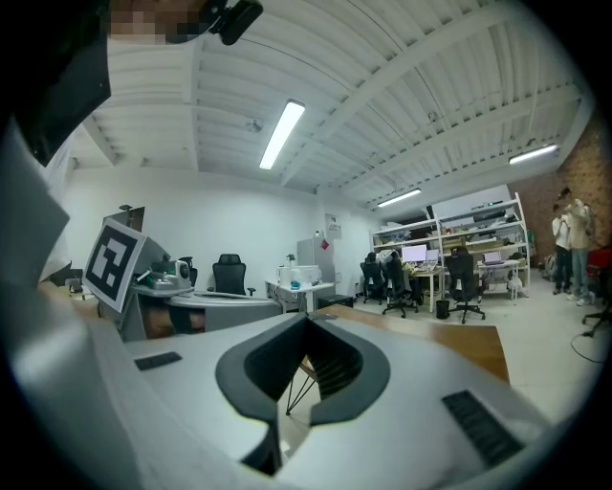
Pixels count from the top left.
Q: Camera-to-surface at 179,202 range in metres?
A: approx. 1.91 m
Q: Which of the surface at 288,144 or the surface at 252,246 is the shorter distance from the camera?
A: the surface at 288,144
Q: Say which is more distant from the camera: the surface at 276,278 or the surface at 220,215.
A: the surface at 276,278
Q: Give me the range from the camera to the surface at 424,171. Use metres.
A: approx. 2.48 m
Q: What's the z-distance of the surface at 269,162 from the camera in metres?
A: approx. 1.83 m
